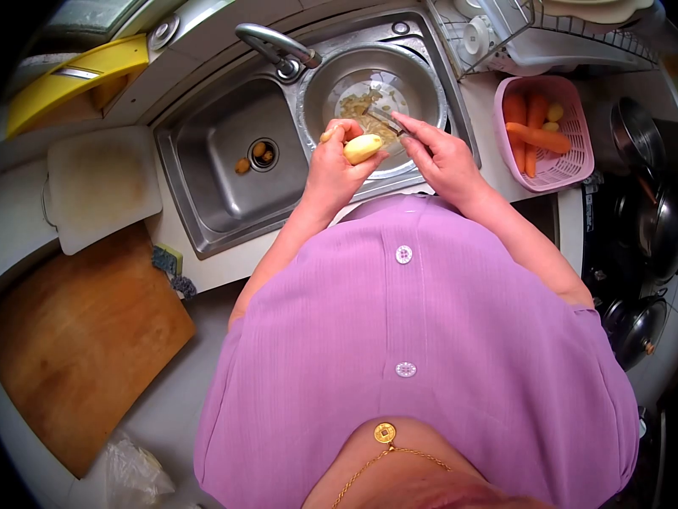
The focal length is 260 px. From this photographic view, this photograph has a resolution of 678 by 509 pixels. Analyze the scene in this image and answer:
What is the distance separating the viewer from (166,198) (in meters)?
0.60

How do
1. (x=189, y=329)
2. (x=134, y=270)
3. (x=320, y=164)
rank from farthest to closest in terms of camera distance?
(x=189, y=329), (x=134, y=270), (x=320, y=164)

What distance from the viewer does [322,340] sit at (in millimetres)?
201

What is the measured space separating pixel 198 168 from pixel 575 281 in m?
0.90

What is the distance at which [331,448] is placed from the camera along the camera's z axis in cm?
13.7

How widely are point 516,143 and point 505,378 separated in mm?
483

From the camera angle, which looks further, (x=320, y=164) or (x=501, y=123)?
(x=501, y=123)

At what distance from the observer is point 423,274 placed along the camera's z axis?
19.7 centimetres

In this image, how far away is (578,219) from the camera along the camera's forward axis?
18.66 inches

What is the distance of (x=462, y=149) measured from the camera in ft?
0.85

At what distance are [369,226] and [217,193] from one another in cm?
67.6

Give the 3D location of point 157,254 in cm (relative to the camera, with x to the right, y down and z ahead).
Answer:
(-55.1, -1.0, 64.7)

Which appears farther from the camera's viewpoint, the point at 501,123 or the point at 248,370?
the point at 501,123

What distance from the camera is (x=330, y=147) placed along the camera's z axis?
28.3 cm

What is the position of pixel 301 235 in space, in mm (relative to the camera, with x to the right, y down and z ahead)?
(-46, -23, 321)

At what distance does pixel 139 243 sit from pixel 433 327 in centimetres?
81.3

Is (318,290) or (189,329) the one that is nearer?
(318,290)

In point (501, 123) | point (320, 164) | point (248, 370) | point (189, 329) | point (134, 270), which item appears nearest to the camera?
point (248, 370)

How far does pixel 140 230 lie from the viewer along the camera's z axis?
24.71 inches

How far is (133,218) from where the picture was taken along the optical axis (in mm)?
563

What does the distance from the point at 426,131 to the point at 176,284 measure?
712mm

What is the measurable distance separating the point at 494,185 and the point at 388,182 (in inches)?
9.40

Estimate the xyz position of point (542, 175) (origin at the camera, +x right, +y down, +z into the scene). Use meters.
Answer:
(0.445, -0.187, 0.428)
